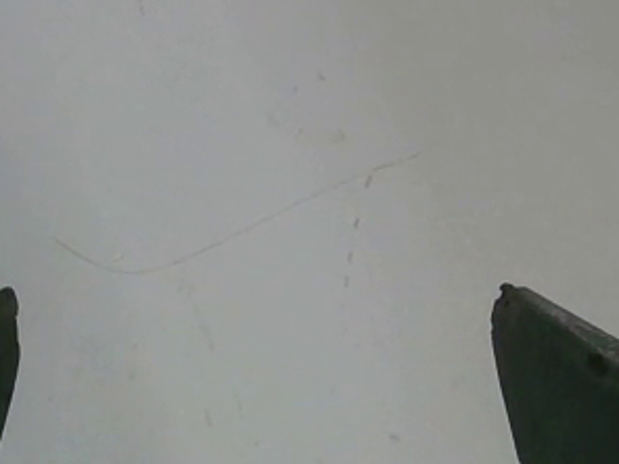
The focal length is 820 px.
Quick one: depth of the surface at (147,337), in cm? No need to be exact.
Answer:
The camera is 34cm from the surface at (147,337).
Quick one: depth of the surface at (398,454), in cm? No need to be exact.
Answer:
The camera is 36cm from the surface at (398,454).
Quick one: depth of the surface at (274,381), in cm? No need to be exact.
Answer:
The camera is 35cm from the surface at (274,381).
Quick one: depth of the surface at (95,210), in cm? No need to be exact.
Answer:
The camera is 34cm from the surface at (95,210).
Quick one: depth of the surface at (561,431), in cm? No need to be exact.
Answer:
The camera is 12cm from the surface at (561,431).
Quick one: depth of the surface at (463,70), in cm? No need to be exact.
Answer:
The camera is 38cm from the surface at (463,70).
